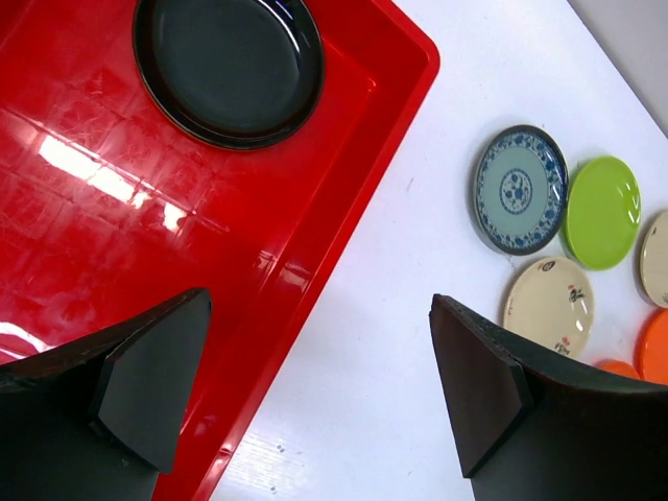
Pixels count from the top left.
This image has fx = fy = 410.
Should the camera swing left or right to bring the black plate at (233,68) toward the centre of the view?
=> left
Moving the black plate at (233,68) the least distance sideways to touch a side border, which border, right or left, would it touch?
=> left
